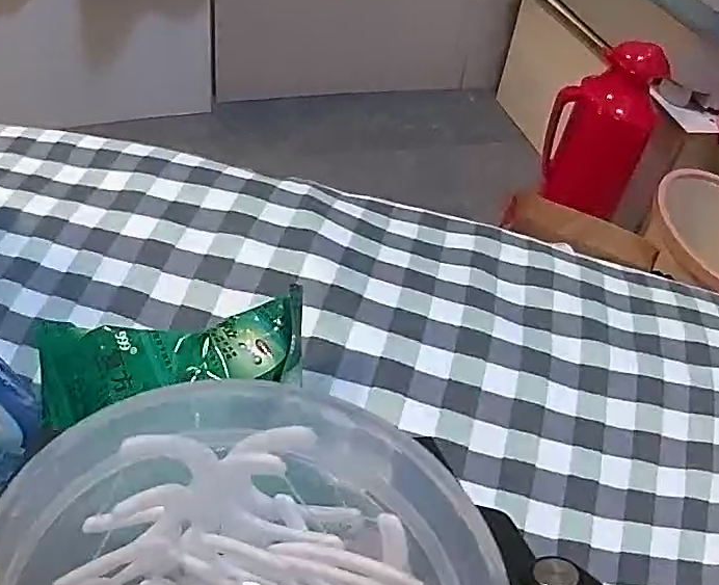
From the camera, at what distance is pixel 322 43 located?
111.4 cm

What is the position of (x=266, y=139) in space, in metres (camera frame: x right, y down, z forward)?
(-0.157, -0.265, 1.088)

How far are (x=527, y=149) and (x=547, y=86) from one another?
0.430 feet

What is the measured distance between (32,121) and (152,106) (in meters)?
0.219

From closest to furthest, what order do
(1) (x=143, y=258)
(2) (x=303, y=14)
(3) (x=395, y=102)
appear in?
(1) (x=143, y=258), (2) (x=303, y=14), (3) (x=395, y=102)

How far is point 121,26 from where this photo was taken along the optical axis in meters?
0.931

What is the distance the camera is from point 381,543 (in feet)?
0.276

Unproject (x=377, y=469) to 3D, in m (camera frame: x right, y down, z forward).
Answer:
(0.003, 0.026, 0.092)

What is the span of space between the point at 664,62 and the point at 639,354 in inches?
27.92

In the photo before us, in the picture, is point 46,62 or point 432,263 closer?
point 432,263

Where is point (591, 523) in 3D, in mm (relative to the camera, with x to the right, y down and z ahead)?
(65, 61, 159)

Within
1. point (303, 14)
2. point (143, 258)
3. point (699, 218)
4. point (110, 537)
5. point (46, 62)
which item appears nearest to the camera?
point (110, 537)

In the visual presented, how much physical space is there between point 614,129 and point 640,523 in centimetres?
73.7

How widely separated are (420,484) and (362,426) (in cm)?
1.2

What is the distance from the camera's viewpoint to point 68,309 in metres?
0.178

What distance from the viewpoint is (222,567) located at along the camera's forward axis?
0.077 meters

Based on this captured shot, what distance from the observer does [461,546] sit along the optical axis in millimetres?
86

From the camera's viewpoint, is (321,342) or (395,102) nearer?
(321,342)

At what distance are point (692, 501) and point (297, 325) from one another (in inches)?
5.04

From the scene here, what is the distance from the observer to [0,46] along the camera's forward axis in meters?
0.873

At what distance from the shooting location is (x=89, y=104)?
3.358 ft

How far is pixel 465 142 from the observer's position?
116.7cm

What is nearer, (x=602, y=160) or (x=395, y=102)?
(x=602, y=160)
